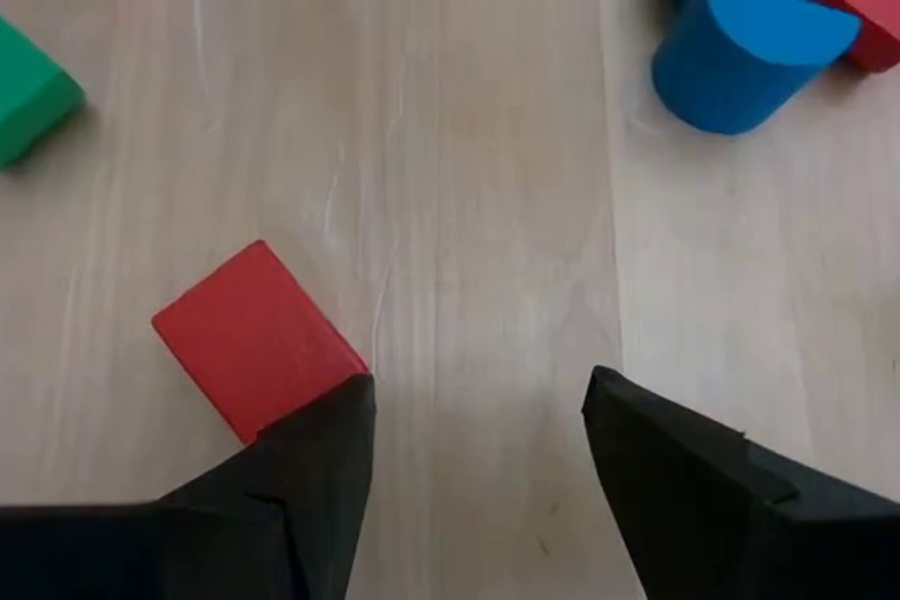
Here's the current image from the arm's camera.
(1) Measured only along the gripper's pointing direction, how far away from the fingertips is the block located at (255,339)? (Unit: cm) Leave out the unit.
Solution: 0.8
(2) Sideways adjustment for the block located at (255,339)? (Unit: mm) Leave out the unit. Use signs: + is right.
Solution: -48
